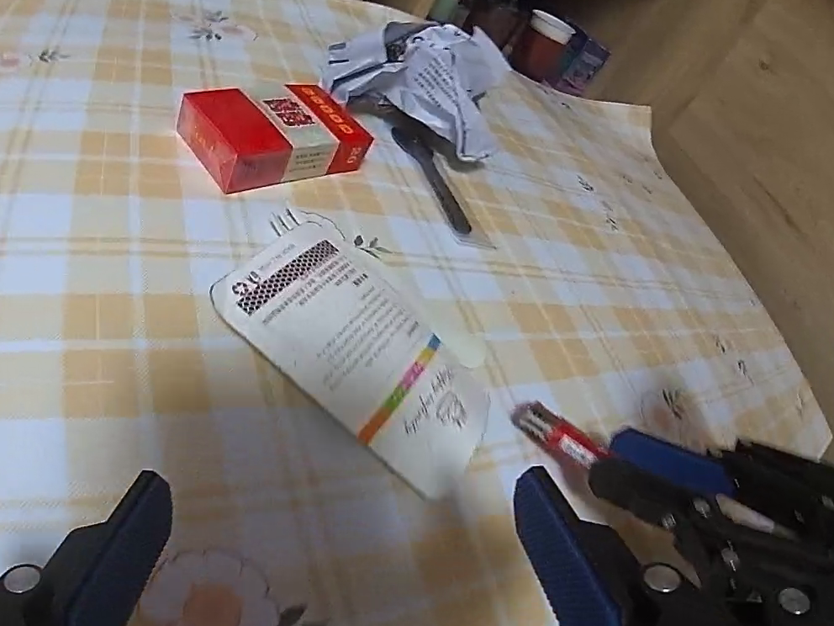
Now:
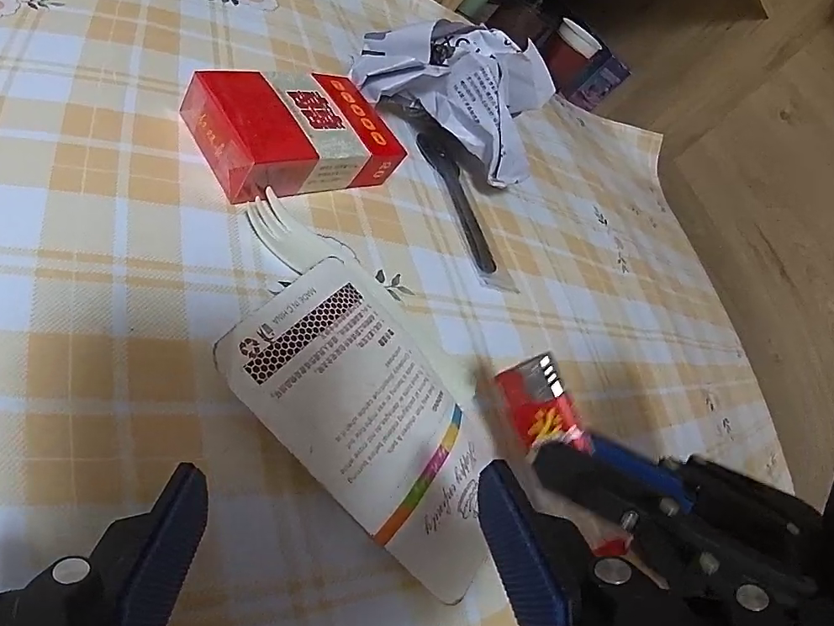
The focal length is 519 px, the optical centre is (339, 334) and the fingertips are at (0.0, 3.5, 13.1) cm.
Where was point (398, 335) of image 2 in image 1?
[373, 278]
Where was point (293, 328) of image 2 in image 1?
[276, 273]
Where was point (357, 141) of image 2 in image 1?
[327, 132]
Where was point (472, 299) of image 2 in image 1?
[449, 255]
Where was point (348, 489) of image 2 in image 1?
[331, 395]
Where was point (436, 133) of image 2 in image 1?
[408, 123]
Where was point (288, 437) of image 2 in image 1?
[275, 354]
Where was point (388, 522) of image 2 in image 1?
[369, 422]
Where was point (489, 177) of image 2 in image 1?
[458, 154]
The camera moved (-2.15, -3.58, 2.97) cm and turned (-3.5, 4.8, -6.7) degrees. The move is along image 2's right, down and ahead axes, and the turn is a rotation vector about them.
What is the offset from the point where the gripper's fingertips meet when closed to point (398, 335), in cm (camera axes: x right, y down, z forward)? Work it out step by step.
In image 1: (373, 278)
Lens distortion: small
With the camera's turn undone = (373, 278) rotated by (3.5, -4.8, 6.7) degrees = (338, 248)
Shift in y = 248 - 335 = -87 px
Pixels from centre = 248 - 334 = -86 px
Depth = (focal length * move down - pixels from centre * move ahead) / shift = (519 * (-3.58) - (-86) * 2.97) / (-87) = (-1858.02 - (-255.42)) / (-87) = -1602.6 / (-87) = 18.4 cm
Right of the camera = (x - centre x) * depth / focal length = (398 - 339) * 18.4 / 519 = 2.1 cm
Down from the camera = (y - centre y) * depth / focal length = (335 - 334) * 18.4 / 519 = 0.0 cm
Offset = (right, down, depth) - fingertips = (2.1, 0.0, 18.4) - (0.0, 3.5, 13.1) = (2.1, -3.5, 5.3) cm
Is that point where the fingertips would close? no
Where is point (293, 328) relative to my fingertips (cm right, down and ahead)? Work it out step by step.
In image 1: (276, 273)
Lens distortion: small
With the camera's turn undone = (276, 273) rotated by (3.5, -4.8, 6.7) degrees = (240, 230)
Shift in y = 230 - 328 = -98 px
Pixels from centre = 230 - 334 = -104 px
Depth = (focal length * move down - pixels from centre * move ahead) / shift = (519 * (-3.58) - (-104) * 2.97) / (-98) = (-1858.02 - (-308.88)) / (-98) = -1549.14 / (-98) = 15.8 cm
Right of the camera = (x - centre x) * depth / focal length = (293 - 339) * 15.8 / 519 = -1.4 cm
Down from the camera = (y - centre y) * depth / focal length = (328 - 334) * 15.8 / 519 = -0.2 cm
Offset = (right, down, depth) - fingertips = (-1.4, -0.2, 15.8) - (0.0, 3.5, 13.1) = (-1.4, -3.7, 2.7) cm
Is that point where the fingertips would close? no
